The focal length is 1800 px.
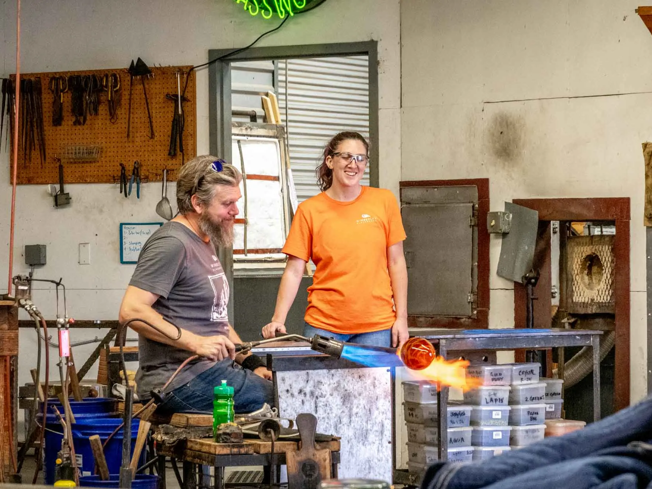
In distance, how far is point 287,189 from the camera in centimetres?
1678

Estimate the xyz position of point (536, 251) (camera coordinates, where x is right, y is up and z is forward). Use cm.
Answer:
(139, -5, 1185)

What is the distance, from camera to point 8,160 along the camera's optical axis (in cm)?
1388

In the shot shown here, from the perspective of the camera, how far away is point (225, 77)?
13.3 m

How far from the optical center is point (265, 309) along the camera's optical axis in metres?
15.1

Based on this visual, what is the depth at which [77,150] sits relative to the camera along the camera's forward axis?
538 inches

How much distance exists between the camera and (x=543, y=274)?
11.8 metres

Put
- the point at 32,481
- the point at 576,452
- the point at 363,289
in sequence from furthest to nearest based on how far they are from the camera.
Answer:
the point at 32,481 → the point at 363,289 → the point at 576,452

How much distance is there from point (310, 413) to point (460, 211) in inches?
200

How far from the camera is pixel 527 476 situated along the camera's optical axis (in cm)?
215

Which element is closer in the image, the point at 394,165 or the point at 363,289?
the point at 363,289

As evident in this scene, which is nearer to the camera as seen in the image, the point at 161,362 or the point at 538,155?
the point at 161,362

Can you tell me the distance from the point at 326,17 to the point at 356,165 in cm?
392

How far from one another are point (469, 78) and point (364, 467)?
464cm

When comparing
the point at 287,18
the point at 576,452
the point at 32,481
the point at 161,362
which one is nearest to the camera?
the point at 576,452

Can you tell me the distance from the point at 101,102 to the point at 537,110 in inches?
142

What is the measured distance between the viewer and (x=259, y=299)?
15077 mm

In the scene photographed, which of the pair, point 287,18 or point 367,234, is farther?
point 287,18

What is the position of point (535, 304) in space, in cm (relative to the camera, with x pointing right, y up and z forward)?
(137, -39, 1180)

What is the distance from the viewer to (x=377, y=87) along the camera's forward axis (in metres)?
12.5

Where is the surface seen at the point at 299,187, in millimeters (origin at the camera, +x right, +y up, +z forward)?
(-285, 605, 19140)

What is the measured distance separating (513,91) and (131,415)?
6.56 m

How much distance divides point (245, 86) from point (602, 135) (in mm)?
6439
